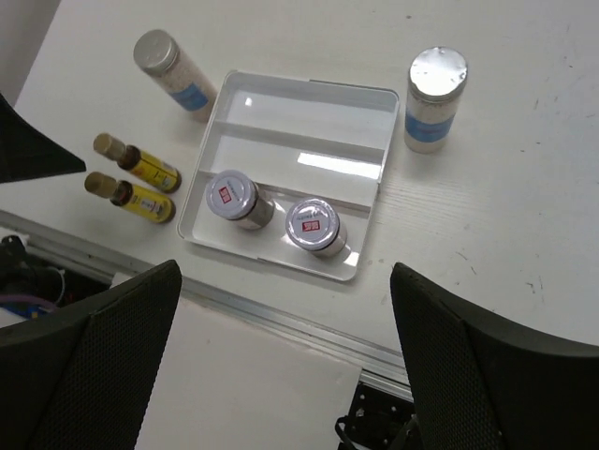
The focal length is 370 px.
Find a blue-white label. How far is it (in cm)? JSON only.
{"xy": [192, 98], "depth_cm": 54.3}
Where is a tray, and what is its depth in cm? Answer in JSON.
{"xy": [306, 138], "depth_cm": 52.9}
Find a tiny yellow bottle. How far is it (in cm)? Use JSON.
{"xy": [136, 199], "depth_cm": 50.1}
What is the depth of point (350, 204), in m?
0.50
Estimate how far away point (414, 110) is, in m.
0.42
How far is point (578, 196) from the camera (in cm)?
45.1
